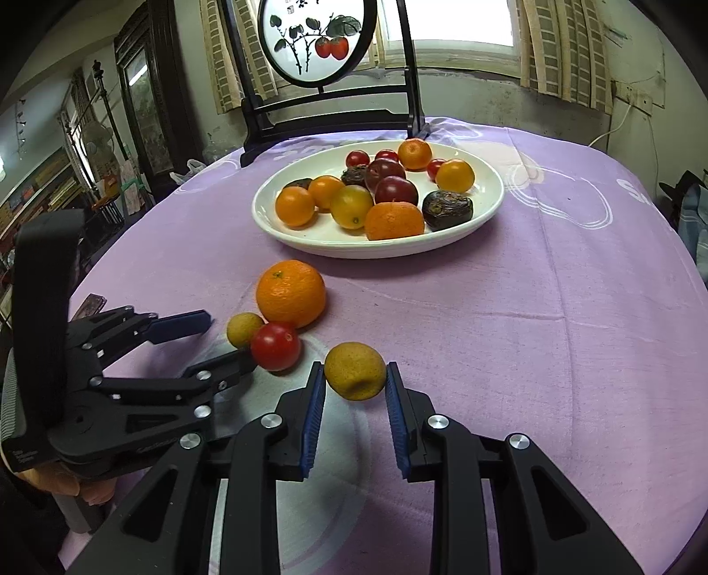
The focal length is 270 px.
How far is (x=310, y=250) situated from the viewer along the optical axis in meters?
0.20

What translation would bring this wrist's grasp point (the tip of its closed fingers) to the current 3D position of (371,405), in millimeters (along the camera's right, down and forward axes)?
(7, 20, 10)

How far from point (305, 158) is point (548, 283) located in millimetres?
318

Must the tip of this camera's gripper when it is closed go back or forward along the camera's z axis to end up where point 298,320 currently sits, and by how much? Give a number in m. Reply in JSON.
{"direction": "forward", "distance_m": 0.037}

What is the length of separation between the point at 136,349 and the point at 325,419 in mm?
196

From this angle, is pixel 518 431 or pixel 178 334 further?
pixel 178 334

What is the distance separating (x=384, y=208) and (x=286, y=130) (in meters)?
0.44

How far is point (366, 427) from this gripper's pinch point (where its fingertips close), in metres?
0.03

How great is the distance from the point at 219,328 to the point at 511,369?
0.20 m

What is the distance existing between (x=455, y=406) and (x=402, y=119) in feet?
1.46

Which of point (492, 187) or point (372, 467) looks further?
point (492, 187)

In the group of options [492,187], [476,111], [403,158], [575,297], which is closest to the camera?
[575,297]

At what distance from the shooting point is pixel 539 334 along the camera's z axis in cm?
14.6

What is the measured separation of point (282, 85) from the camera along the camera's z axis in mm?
912

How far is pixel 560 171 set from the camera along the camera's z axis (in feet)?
0.89

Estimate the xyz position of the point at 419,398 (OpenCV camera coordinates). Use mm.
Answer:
(23, 35, 91)

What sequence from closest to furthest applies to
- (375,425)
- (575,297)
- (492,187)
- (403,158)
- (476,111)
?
1. (375,425)
2. (575,297)
3. (492,187)
4. (403,158)
5. (476,111)

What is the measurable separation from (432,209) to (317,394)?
17.1 centimetres

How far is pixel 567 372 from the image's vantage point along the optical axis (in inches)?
4.89

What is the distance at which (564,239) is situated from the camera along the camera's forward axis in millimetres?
194

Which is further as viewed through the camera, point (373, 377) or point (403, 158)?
point (403, 158)

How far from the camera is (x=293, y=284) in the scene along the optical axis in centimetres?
16.2

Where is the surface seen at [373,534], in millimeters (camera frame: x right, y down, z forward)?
(9, 109, 92)

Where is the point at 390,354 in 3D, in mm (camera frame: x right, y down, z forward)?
(21, 31, 158)

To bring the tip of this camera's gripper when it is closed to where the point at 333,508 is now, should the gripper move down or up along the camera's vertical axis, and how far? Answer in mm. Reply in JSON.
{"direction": "down", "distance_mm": 64}

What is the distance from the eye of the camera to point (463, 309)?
0.17m

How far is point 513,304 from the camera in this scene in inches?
6.51
